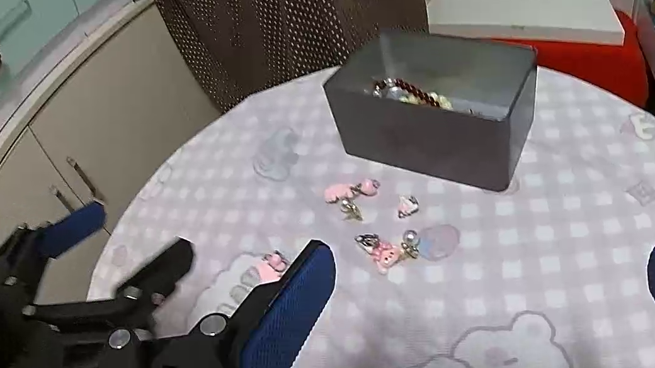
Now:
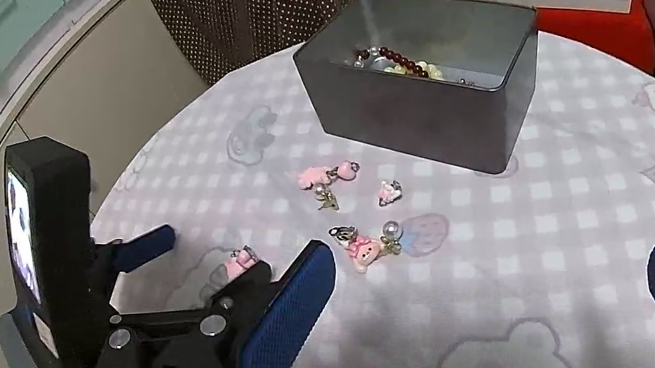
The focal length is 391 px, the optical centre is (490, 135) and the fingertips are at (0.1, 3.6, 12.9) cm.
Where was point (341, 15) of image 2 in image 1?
[360, 49]
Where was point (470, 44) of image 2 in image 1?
[476, 78]
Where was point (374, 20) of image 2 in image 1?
[391, 55]
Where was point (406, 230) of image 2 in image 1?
[423, 238]
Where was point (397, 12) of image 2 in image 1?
[411, 48]
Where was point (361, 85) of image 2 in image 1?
[379, 113]
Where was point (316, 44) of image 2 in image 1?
[339, 75]
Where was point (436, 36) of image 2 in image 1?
[446, 71]
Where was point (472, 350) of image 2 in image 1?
[481, 338]
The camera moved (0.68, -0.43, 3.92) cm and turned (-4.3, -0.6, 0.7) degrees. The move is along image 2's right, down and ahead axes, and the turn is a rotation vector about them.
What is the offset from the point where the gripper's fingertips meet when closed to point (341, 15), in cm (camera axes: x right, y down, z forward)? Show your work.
In image 1: (360, 49)
Lens distortion: too large to triangulate
Depth: about 26.2 cm
Right of the camera: about -11.0 cm
Down from the camera: about -8.8 cm
From the fingertips = (right, down, depth) - fingertips = (-11.0, -8.8, 26.2) - (0.1, 3.6, 12.9) = (-11.1, -12.4, 13.3) cm
If I closed now, would that point be between the fingertips? no
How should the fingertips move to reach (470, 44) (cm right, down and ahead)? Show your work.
In image 1: (476, 78)
Lens distortion: small
Corrected for the turn = (476, 78) rotated by (4.3, 0.6, -0.7) degrees = (479, 48)
Shift in x = 479 - 470 = 9 px, too small to triangulate
Depth: about 28.9 cm
Right of the camera: about -1.5 cm
Down from the camera: about -6.9 cm
From the fingertips = (right, down, depth) - fingertips = (-1.5, -6.9, 28.9) - (0.1, 3.6, 12.9) = (-1.6, -10.5, 16.0) cm
If I closed now, would that point be between the fingertips? no
